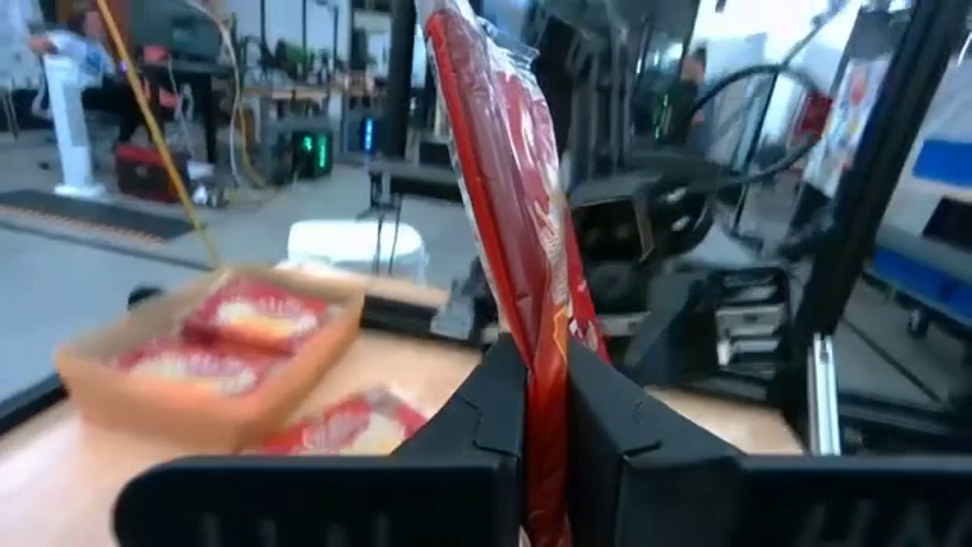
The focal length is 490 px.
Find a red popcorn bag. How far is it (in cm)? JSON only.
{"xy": [251, 313], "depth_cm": 53.5}
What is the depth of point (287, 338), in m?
0.503
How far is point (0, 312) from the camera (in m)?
2.071
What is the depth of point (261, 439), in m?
0.426
